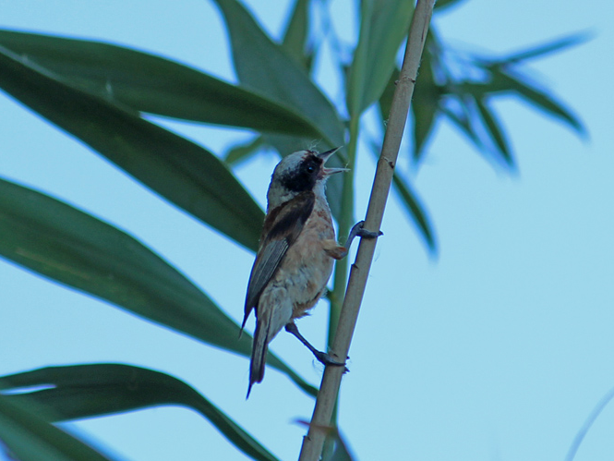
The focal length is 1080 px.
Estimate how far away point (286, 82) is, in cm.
33.8
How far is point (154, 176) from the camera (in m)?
0.298
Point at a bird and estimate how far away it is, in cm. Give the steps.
Location: (294, 254)
Edge pixels: (247, 396), (314, 151)
Span in pixels = √((314 - 247)² + (396 - 151)²) = 254 px
Real span ≈ 10.0 cm
Distance = focal length · real span / span in pixels = 1080 · 10.0 / 254 = 42.5 cm
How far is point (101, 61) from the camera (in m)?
0.305
